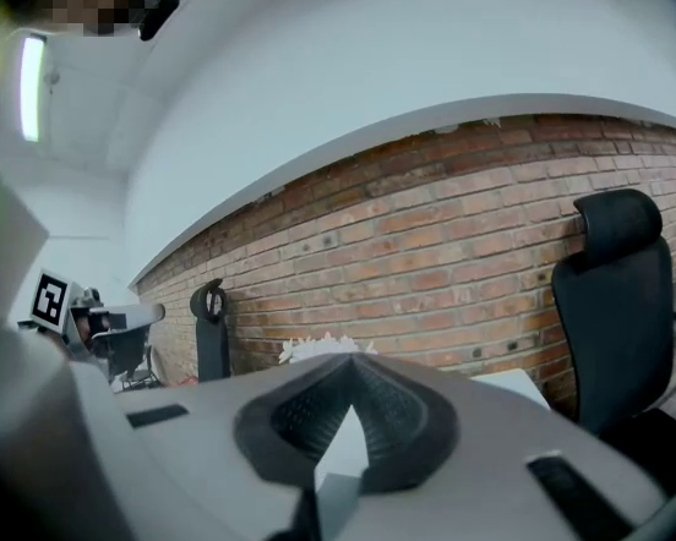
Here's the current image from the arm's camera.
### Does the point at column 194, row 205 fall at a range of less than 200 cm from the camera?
Yes.

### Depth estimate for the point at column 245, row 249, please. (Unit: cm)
75.9 cm or so.

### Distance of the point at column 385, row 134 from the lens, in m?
0.406 m, roughly.

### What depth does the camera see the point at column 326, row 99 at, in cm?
40.8 cm from the camera.

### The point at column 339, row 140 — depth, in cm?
Maybe 41.5 cm.

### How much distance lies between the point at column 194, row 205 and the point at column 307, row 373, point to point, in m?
It's about 0.942 m.

